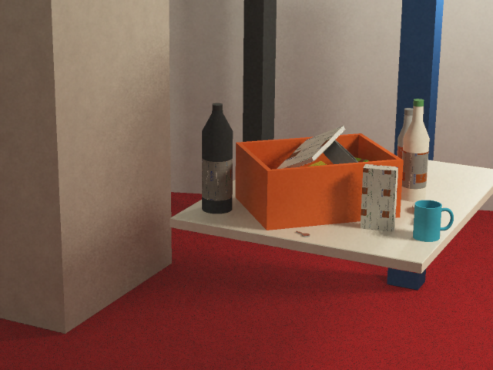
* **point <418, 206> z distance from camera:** 2.91 meters
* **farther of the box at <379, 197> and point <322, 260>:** point <322, 260>
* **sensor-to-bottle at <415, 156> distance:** 3.21 meters
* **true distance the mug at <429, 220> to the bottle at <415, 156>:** 0.35 meters
